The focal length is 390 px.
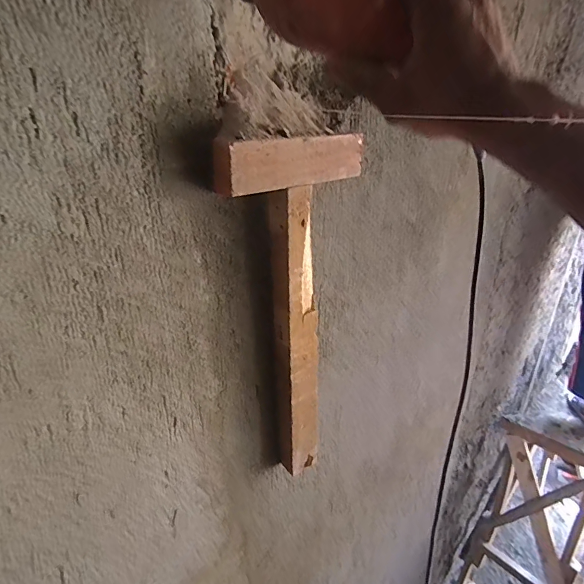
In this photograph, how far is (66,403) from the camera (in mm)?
404

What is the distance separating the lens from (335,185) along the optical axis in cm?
58.0

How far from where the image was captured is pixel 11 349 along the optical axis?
353 mm

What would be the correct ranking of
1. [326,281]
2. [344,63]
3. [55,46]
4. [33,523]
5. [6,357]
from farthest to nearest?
[326,281] > [33,523] > [6,357] > [55,46] > [344,63]

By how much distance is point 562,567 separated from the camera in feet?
5.840

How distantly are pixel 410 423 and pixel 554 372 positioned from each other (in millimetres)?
1825

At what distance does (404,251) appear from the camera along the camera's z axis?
0.784m

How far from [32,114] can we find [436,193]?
27.88 inches

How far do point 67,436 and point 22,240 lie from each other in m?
0.218

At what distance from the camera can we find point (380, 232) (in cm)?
70.0

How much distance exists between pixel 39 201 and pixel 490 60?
1.203 ft

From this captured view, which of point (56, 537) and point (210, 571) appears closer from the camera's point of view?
point (56, 537)

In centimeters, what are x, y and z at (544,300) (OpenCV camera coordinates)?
(114.5, 3.9, 174.8)

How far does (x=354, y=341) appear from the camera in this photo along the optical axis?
2.494 feet

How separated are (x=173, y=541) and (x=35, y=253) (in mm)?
479

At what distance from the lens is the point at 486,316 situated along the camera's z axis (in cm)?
129.2

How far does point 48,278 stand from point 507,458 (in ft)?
7.029

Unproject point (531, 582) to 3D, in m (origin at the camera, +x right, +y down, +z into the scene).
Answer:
(1.179, 1.429, 1.893)

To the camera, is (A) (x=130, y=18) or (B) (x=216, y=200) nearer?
(A) (x=130, y=18)

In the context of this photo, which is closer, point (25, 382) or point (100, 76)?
point (100, 76)

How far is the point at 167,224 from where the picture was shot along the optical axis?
420 millimetres

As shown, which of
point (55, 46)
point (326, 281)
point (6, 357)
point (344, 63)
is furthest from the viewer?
point (326, 281)

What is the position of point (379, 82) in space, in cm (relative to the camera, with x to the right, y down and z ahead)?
(6.3, -15.0, 27.5)
